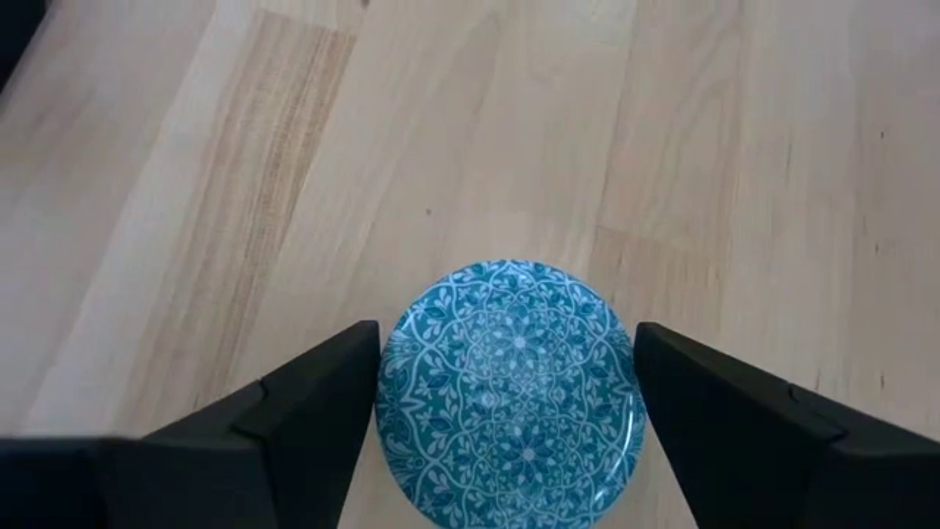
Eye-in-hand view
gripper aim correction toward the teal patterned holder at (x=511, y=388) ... 1 millimeter to the left / 4 millimeters down
